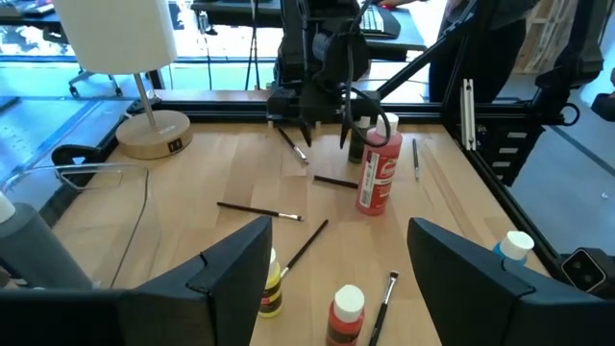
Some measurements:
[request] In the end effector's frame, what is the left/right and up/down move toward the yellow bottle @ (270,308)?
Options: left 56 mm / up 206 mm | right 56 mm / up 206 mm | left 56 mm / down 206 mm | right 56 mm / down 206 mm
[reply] left 56 mm / down 206 mm
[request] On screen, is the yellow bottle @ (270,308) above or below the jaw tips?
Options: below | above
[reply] below
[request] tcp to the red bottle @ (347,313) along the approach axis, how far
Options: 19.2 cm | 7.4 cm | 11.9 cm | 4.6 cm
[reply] 11.9 cm
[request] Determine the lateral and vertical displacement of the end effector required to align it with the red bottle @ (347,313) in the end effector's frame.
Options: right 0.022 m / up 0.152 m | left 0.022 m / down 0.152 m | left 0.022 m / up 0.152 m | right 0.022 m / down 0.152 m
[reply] right 0.022 m / down 0.152 m
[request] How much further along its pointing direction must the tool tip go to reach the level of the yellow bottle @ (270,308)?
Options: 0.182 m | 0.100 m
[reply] 0.182 m
